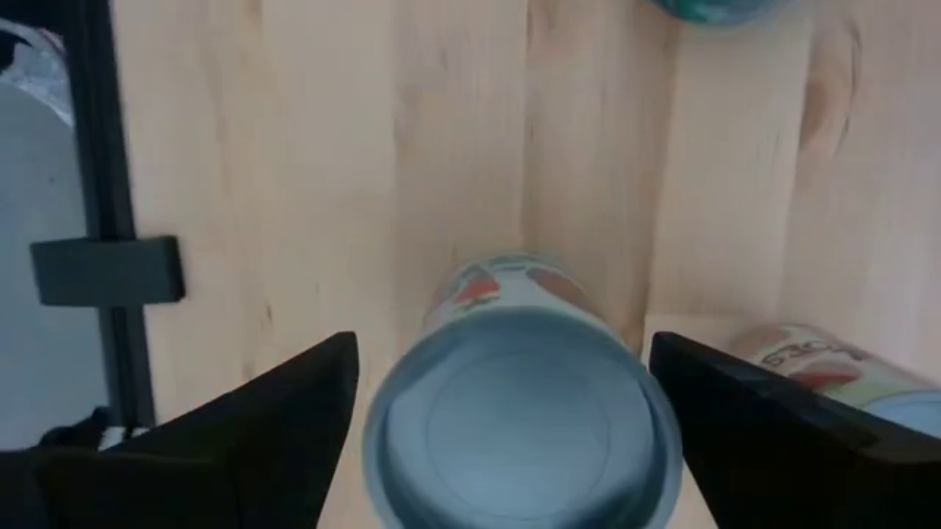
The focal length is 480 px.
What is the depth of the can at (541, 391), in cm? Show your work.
Real span ≈ 5.5 cm
Edges: (380, 391), (660, 391)
Span in the image = 660 − 380 = 280 px
Depth = focal length × real span / span in the image = 480 × 5.5 / 280 = 9.4 cm
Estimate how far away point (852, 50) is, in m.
0.15
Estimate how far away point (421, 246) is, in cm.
17.6
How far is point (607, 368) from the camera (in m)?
0.09
